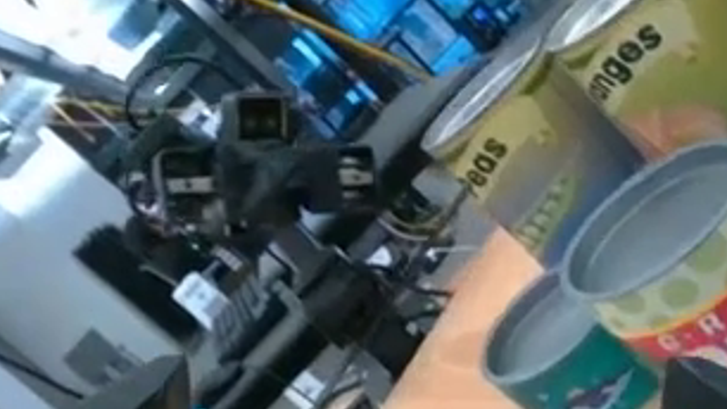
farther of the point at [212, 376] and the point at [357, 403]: The point at [212, 376].
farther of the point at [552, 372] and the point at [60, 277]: The point at [60, 277].
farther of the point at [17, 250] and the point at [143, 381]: The point at [17, 250].
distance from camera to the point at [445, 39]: 4641 millimeters.
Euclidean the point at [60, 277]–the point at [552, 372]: 4623 millimeters.
